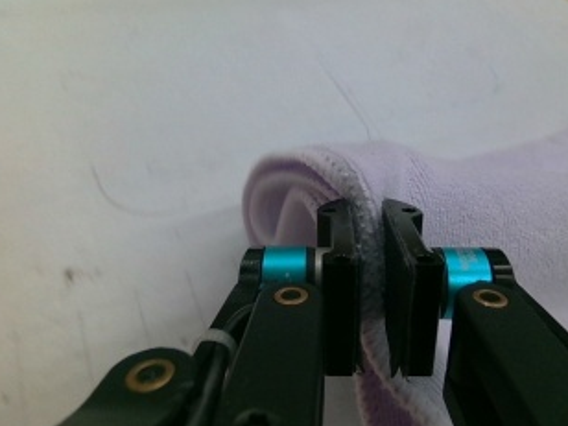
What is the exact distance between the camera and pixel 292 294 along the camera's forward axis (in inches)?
2.86

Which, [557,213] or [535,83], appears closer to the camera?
[557,213]

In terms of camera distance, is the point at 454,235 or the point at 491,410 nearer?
the point at 491,410

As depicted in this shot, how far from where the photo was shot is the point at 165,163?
0.196m

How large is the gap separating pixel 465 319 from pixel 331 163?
0.219 feet

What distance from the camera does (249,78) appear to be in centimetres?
24.2

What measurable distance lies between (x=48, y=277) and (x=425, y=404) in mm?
139

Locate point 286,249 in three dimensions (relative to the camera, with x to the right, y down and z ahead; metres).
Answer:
(0.001, 0.008, 0.088)

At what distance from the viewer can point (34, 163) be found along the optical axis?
186 millimetres

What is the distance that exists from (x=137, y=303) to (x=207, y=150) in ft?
0.272

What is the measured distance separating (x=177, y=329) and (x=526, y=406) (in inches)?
4.97

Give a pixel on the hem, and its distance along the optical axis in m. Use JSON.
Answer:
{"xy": [371, 242], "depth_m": 0.101}

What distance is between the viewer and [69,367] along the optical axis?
0.140 m

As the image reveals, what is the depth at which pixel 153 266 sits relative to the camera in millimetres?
165

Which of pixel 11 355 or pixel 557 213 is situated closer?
pixel 11 355

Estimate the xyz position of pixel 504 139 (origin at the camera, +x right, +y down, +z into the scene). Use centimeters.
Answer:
(14.2, -4.8, 24.4)

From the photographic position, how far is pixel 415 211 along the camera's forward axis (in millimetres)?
103

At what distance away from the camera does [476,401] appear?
0.066 meters
